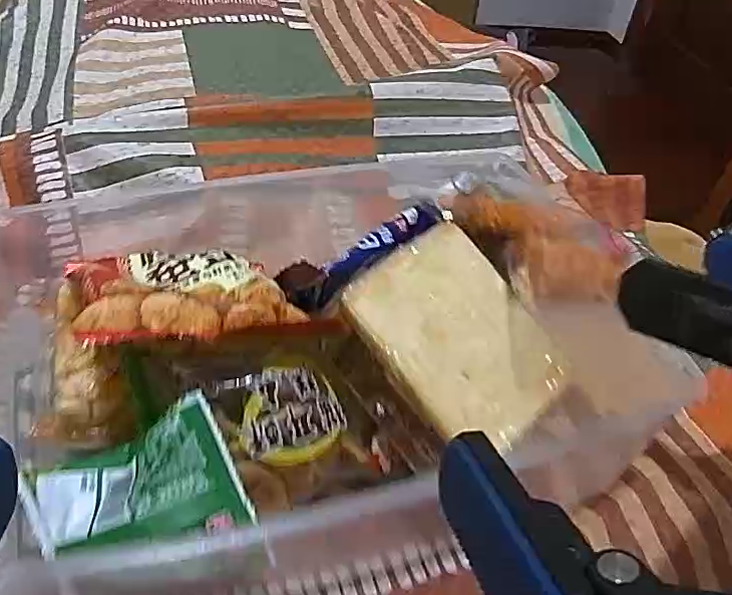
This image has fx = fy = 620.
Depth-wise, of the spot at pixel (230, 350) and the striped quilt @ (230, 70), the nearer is the spot at pixel (230, 350).
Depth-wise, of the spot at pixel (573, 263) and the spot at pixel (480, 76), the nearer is the spot at pixel (573, 263).
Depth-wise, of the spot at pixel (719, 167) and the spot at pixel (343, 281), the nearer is the spot at pixel (343, 281).
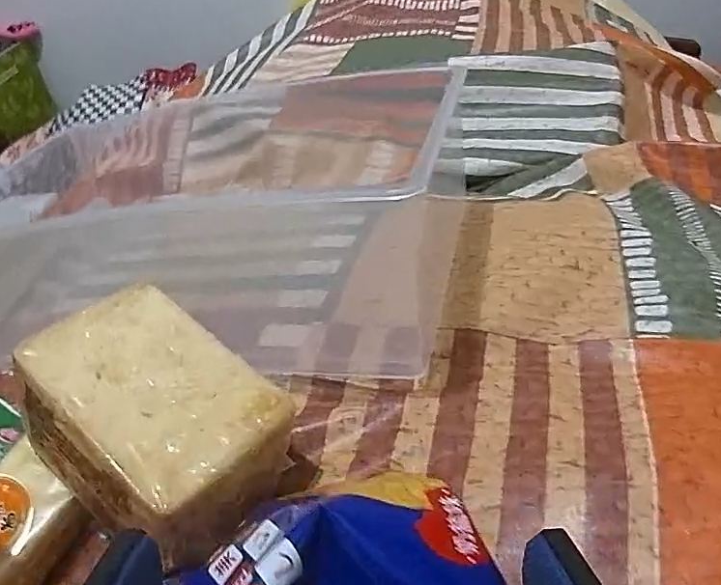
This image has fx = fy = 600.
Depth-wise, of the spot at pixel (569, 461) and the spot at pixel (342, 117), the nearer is the spot at pixel (569, 461).
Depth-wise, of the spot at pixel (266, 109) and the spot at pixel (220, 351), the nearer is the spot at pixel (220, 351).
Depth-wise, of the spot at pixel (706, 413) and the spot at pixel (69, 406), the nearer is the spot at pixel (69, 406).
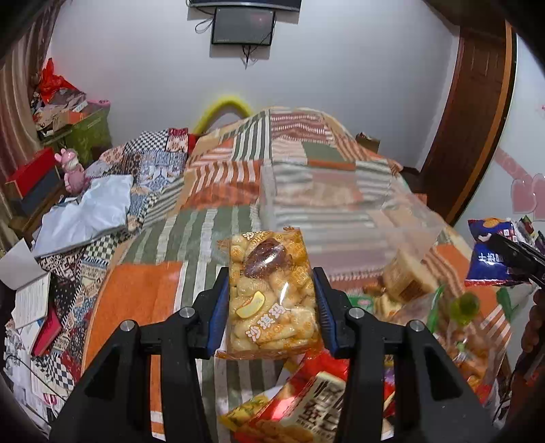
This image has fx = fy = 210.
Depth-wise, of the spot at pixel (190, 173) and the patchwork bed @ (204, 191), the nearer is the patchwork bed @ (204, 191).
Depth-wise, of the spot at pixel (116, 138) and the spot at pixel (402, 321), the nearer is the spot at pixel (402, 321).
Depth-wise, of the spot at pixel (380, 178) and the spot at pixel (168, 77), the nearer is the spot at pixel (380, 178).
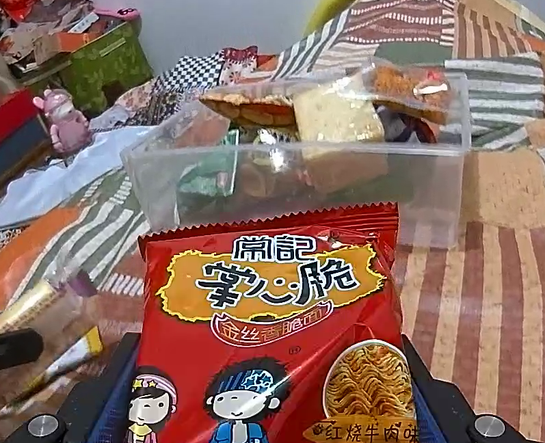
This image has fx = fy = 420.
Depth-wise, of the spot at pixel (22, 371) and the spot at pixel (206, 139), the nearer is the spot at pixel (22, 371).
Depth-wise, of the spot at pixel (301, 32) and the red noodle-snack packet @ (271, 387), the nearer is the red noodle-snack packet @ (271, 387).
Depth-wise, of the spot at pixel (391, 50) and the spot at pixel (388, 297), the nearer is the spot at pixel (388, 297).
